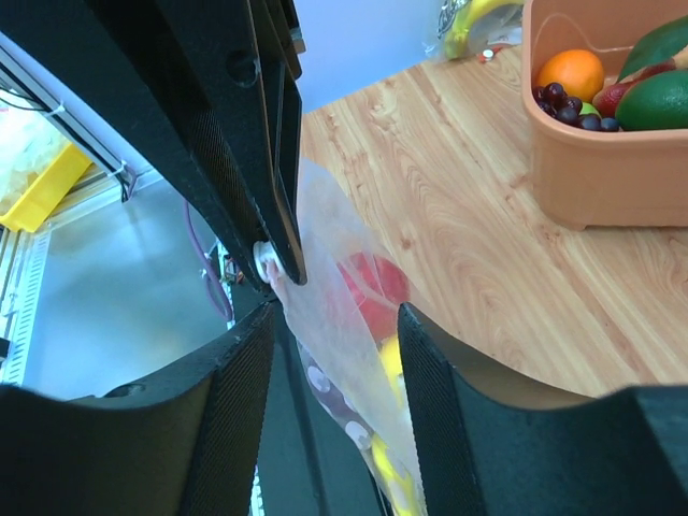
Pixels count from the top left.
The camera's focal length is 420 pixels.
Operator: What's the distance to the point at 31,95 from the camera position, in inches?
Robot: 24.9 inches
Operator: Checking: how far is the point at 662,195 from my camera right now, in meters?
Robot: 0.381 meters
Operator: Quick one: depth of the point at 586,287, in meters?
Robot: 0.442 meters
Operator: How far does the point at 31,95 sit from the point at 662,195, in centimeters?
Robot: 83.5 centimeters
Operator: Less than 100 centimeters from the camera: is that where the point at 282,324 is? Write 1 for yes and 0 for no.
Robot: 1
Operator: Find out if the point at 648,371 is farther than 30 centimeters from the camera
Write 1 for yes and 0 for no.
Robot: 1
